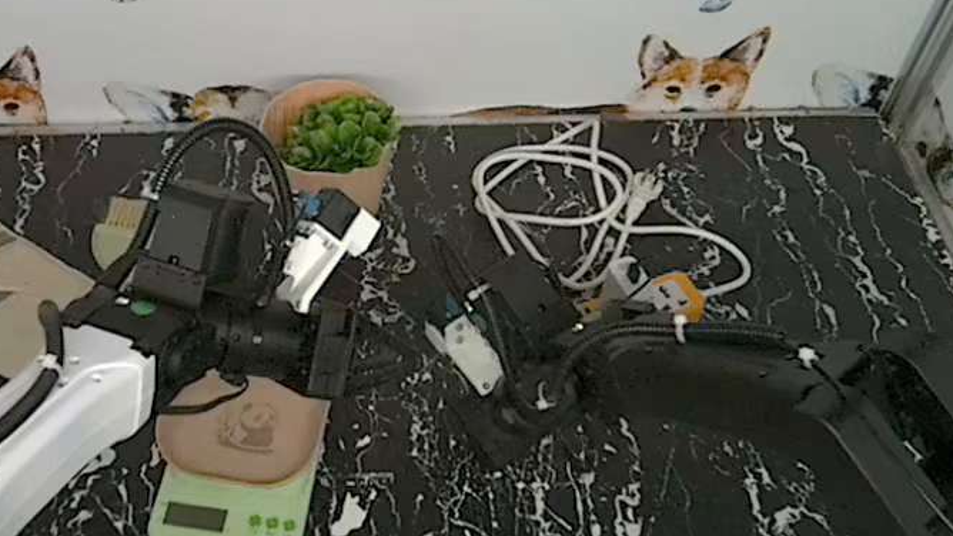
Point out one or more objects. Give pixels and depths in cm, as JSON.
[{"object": "green electronic scale", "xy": [191, 515], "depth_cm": 91.4}, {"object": "pink pot with green plant", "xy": [331, 133], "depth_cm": 104.4}, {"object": "white power strip cable", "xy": [568, 201], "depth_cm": 117.3}]
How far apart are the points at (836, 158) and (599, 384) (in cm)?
66.1
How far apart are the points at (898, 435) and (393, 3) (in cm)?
71.8
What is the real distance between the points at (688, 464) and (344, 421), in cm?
31.6
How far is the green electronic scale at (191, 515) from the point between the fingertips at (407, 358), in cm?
25.3
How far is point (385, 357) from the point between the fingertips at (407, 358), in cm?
2.0
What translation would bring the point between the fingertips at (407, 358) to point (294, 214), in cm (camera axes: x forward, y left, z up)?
-4.1, 8.4, 11.0
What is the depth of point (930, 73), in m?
1.203
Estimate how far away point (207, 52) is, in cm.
121.8
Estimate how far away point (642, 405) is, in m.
0.678
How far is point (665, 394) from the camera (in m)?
0.654
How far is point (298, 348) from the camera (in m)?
0.752
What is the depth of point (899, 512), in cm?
51.1
